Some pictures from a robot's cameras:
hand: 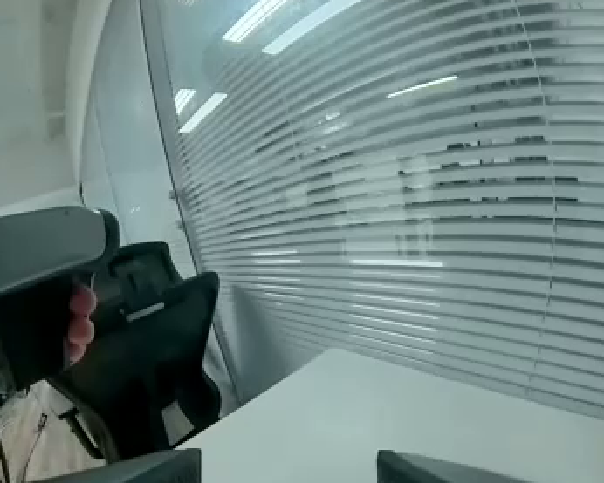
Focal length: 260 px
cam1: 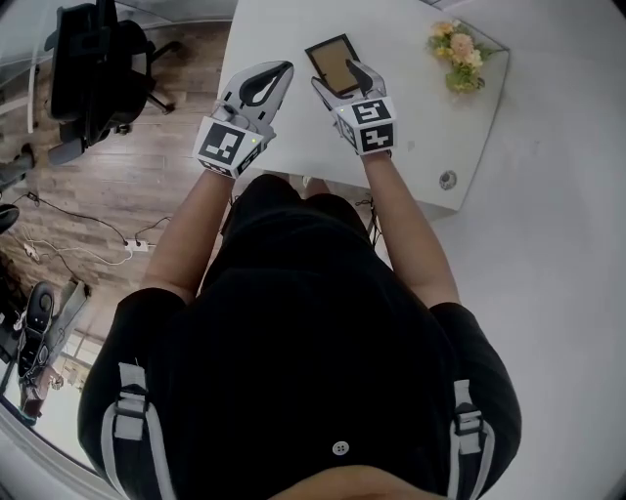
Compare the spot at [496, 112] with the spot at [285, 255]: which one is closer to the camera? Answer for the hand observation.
The spot at [496, 112]

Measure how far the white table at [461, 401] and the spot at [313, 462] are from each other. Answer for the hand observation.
22.4 cm

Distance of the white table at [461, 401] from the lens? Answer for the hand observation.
29.0 cm

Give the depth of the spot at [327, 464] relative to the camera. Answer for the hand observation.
23.2 cm

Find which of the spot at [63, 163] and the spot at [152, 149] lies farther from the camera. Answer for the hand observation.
The spot at [63, 163]

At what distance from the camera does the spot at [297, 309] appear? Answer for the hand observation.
61.7 cm

